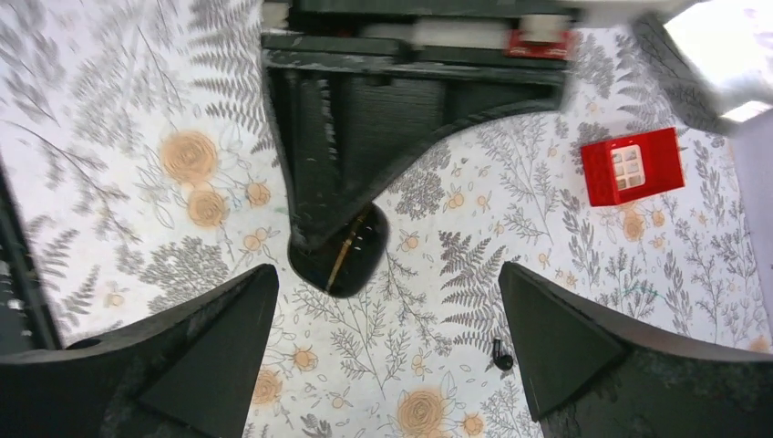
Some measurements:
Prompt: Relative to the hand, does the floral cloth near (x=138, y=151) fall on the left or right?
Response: I'm going with left.

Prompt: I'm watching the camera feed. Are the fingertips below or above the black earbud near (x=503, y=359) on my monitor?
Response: In the image, the fingertips are above the black earbud near (x=503, y=359).

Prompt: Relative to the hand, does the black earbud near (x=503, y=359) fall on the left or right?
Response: I'm going with right.

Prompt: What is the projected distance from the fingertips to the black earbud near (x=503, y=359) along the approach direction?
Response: 5.7 cm from the fingertips.

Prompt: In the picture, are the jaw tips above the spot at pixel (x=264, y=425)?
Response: Yes.

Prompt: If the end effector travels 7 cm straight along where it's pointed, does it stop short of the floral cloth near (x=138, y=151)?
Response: Yes.

